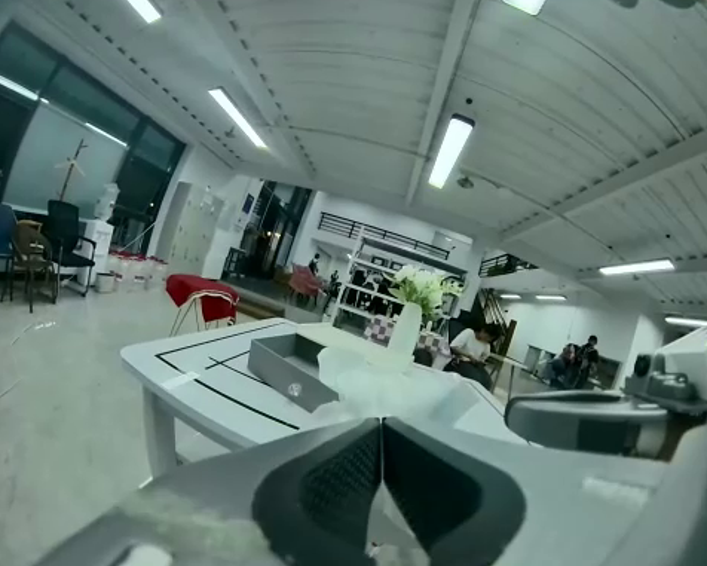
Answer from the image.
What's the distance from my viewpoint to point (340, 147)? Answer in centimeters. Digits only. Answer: 283.4
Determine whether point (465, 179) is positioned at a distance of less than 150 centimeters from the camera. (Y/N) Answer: N
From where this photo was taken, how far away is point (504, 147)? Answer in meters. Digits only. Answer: 1.752
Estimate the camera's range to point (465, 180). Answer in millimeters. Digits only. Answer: 2117
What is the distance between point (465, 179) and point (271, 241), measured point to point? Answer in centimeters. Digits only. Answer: 335.5
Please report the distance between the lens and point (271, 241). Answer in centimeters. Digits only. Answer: 408.1
